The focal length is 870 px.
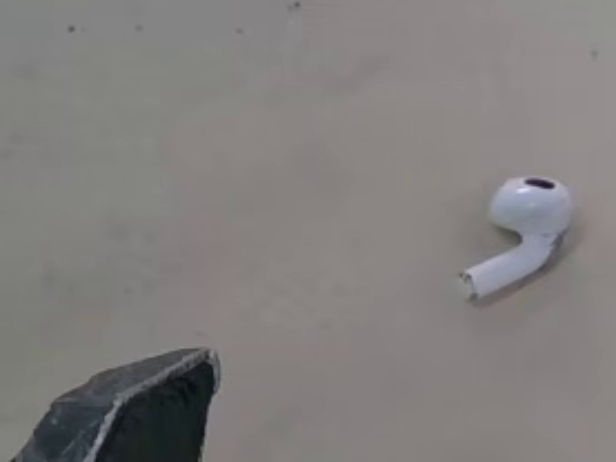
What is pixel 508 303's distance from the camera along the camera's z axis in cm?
16.5

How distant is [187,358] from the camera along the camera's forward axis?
3.89 inches

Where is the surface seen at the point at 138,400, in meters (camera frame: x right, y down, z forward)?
(-0.015, 0.016, 0.082)

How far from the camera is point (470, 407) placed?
15.3cm

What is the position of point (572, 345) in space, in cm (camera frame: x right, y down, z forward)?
(5.0, 2.2, 15.9)

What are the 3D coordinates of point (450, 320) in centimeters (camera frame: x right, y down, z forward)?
(2.7, 1.7, 16.4)

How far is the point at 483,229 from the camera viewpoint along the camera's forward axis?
17.5 centimetres

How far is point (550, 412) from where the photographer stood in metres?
0.151

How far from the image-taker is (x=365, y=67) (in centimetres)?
20.1

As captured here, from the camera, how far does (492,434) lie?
149mm

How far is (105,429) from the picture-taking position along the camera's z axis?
0.075 metres

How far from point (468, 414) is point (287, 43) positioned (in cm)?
9.9

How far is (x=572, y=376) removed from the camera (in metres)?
0.155
